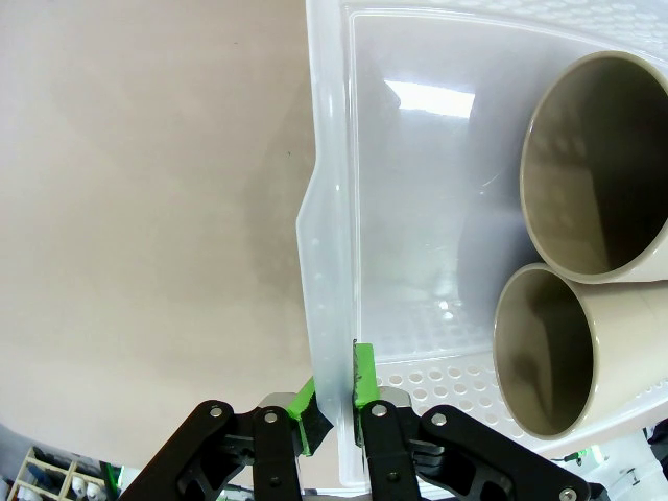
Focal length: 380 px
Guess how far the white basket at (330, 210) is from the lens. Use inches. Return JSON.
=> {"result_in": 3.6}
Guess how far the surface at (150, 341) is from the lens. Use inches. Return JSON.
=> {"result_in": 8.4}
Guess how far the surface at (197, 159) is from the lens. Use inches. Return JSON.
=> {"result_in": 6.2}
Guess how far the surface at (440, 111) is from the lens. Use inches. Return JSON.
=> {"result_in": 6.0}
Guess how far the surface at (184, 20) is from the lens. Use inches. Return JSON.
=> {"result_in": 5.0}
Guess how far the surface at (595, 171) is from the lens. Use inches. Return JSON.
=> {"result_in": 6.4}
